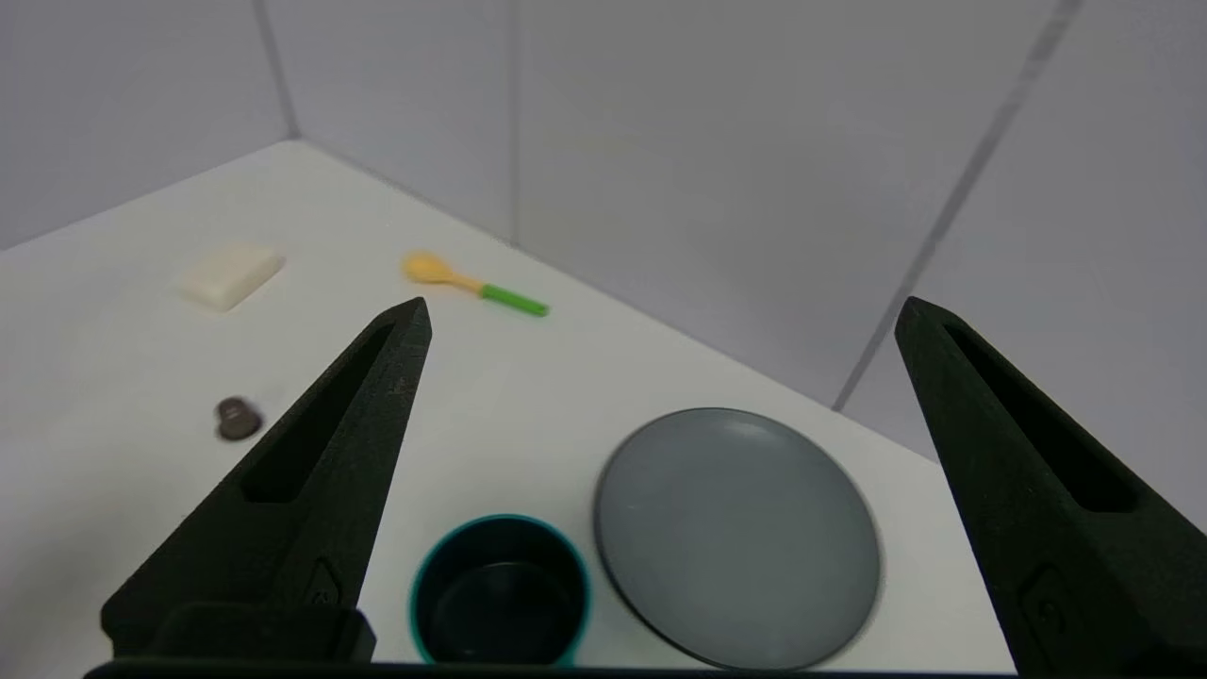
For the gray plate, the width is 228 mm.
From the viewpoint of this photo, the gray plate is 499 mm away.
